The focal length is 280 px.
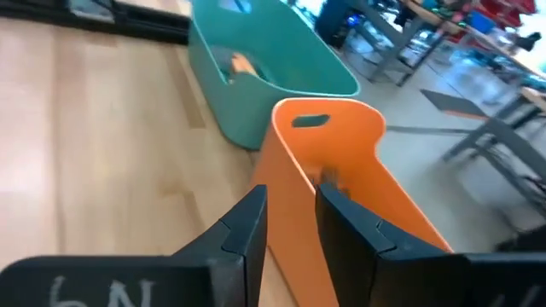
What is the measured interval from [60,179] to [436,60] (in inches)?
231.26

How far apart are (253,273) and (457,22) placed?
3.842 meters

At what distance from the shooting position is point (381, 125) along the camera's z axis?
1.156 feet

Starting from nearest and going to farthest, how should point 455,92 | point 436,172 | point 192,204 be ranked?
point 192,204 → point 436,172 → point 455,92

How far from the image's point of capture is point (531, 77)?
4.416 metres

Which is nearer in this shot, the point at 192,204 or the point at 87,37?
the point at 192,204

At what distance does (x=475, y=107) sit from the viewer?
4.101m

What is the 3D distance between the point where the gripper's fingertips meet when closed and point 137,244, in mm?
200

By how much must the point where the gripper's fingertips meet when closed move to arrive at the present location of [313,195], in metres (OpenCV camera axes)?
(0.022, 0.015, 0.106)

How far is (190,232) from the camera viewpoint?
0.903 feet

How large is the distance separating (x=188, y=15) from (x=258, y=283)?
555 millimetres

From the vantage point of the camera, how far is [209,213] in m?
0.297

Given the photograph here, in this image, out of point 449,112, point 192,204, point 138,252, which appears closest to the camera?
point 138,252

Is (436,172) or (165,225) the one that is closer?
(165,225)

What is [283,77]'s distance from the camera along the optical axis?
0.511 meters

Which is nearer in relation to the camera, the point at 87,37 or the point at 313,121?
the point at 313,121

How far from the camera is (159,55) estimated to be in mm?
444

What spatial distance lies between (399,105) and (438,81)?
5.969ft

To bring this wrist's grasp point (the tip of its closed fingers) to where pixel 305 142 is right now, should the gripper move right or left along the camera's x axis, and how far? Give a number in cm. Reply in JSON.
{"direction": "right", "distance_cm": 3.4}

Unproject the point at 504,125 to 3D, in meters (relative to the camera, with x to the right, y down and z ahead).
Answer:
(1.898, -0.220, 2.229)

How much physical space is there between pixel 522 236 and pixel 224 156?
2.331 meters

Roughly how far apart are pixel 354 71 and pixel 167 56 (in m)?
2.999

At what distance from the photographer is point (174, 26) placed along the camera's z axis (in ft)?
1.612

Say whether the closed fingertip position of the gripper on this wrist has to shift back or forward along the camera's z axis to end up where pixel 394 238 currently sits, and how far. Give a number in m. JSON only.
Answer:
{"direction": "back", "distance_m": 0.044}

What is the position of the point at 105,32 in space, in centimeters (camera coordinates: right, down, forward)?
(-25.8, -18.7, 42.6)

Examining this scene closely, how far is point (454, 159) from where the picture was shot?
8.740ft

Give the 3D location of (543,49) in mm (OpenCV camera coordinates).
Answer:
(4355, -1664, 4410)
